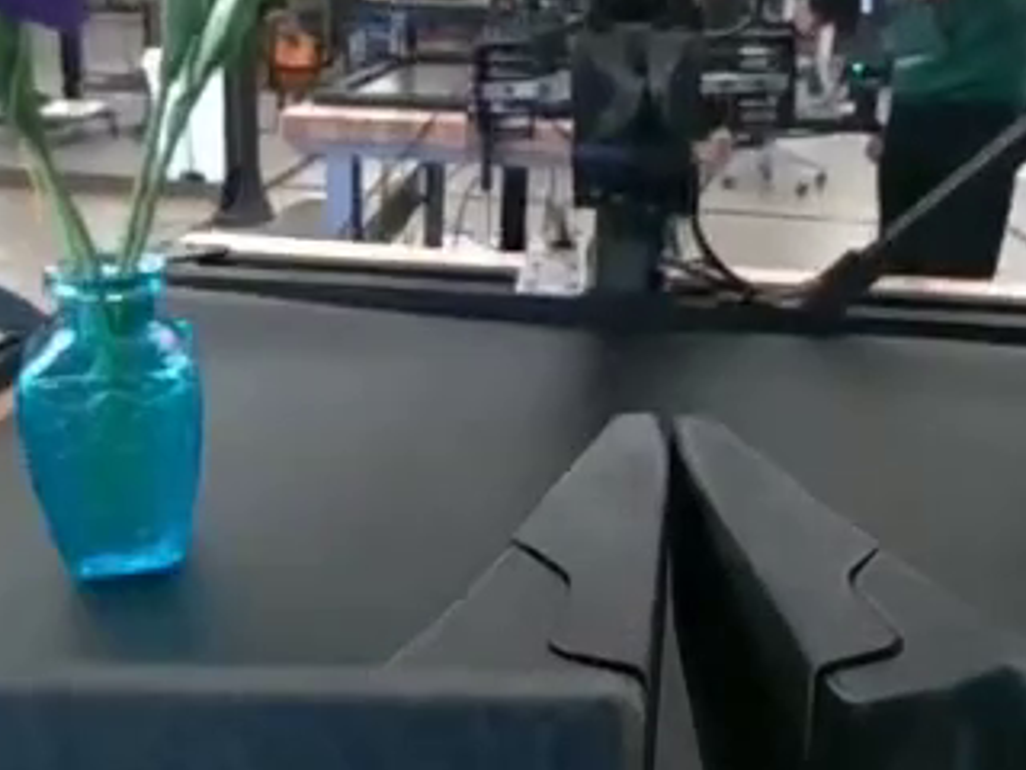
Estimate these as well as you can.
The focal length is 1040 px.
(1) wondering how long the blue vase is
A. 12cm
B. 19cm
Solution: A. 12cm
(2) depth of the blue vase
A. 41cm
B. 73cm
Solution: A. 41cm
